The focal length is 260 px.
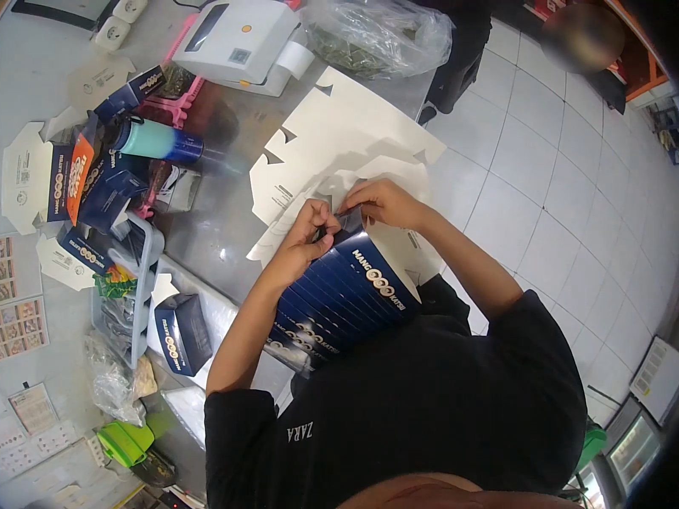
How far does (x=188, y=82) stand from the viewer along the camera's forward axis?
500mm

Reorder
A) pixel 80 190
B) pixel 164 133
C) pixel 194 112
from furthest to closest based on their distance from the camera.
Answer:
pixel 194 112
pixel 164 133
pixel 80 190

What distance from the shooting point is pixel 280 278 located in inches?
12.54

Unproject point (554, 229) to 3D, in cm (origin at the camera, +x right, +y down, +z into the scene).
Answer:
(129.0, -14.5, 114.7)

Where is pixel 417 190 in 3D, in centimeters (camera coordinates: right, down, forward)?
(40.6, -32.9, 128.4)

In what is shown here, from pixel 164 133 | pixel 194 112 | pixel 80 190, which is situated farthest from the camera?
pixel 194 112

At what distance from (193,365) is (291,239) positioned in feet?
1.373

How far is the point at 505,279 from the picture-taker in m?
0.321

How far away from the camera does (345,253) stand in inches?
13.35

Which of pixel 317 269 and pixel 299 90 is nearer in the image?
pixel 317 269

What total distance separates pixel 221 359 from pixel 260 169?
0.375 metres

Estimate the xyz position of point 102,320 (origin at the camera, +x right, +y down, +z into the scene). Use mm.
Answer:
(-836, 241, 621)

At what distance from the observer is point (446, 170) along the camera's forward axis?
4.086ft

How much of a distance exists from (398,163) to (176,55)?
0.482 m

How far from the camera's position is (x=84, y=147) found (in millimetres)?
289

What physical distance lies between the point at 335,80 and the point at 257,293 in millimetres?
428

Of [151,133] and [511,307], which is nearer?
[511,307]

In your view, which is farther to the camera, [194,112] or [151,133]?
[194,112]

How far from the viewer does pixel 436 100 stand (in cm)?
111.8

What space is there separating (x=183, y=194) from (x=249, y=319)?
381 mm

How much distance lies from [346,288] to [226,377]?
21.7 centimetres

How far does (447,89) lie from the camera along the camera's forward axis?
1.031 m

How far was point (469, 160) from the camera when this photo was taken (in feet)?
3.978
